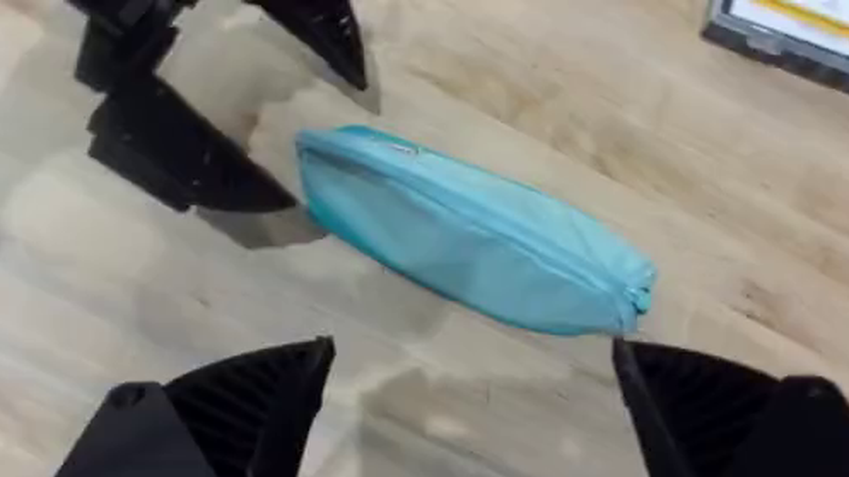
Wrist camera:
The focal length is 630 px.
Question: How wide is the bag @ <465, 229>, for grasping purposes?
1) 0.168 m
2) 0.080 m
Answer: 2)

